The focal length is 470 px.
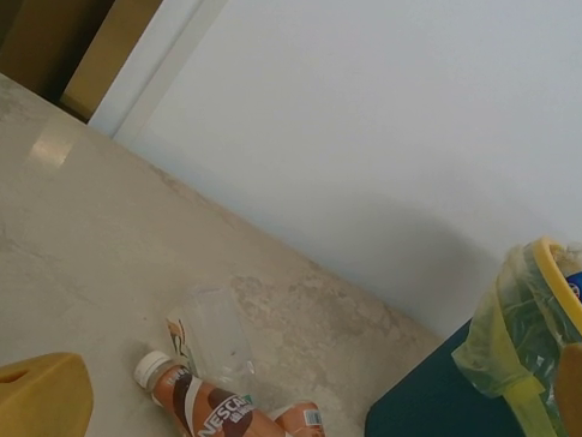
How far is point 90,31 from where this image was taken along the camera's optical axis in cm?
61.4

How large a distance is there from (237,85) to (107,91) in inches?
7.01

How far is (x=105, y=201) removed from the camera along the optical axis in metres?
0.568

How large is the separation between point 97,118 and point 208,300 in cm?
35.2

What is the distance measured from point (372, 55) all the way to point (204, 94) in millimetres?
238

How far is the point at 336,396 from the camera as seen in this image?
0.594 metres

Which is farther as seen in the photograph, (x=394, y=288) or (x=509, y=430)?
(x=394, y=288)

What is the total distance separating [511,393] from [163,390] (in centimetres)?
30.8

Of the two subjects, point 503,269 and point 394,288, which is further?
point 394,288

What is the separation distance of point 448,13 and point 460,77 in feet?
0.295

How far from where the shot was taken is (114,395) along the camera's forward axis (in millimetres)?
413

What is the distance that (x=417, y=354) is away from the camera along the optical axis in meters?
0.799

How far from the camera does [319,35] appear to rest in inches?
23.86

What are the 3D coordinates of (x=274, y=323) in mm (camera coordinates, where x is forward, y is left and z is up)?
(616, 21, -136)

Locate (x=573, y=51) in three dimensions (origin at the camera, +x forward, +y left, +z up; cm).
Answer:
(61.1, -38.8, 23.0)

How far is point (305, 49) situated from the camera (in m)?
0.616

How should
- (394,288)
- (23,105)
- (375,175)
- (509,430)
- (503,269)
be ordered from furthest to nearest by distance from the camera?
(394,288) → (375,175) → (23,105) → (503,269) → (509,430)

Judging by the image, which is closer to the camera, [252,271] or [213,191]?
[252,271]

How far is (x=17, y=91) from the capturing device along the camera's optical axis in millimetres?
598

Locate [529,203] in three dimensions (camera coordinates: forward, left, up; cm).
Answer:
(75.0, -39.5, 2.5)

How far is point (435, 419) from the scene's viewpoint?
0.496 m

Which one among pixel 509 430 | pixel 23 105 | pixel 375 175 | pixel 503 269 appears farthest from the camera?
pixel 375 175

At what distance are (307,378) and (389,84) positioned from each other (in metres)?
0.406
